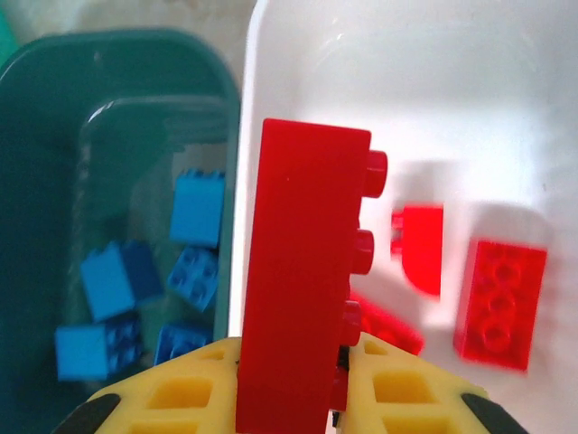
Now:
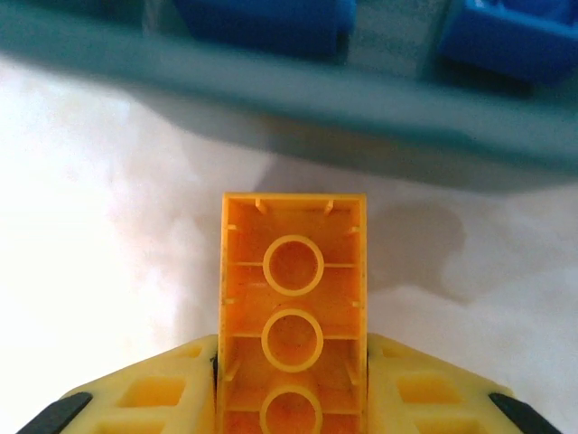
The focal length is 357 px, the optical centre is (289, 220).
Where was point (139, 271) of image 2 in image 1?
out of view
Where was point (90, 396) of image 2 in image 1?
on the gripper
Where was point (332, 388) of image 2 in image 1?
out of view
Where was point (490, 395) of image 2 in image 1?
on the gripper
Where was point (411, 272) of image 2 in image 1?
out of view
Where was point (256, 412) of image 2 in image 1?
out of view
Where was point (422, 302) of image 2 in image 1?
out of view
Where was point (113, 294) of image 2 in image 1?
out of view
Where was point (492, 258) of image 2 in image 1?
out of view
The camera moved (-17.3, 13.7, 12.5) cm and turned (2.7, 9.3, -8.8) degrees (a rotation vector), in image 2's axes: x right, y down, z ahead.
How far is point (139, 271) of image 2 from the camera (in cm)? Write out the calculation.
Same point in image 1: out of view, so can't triangulate
Estimated depth ≈ 10.3 cm
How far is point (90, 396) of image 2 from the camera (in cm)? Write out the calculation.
Same point in image 1: it moves with the camera, so can't triangulate
Estimated depth ≈ 6.2 cm
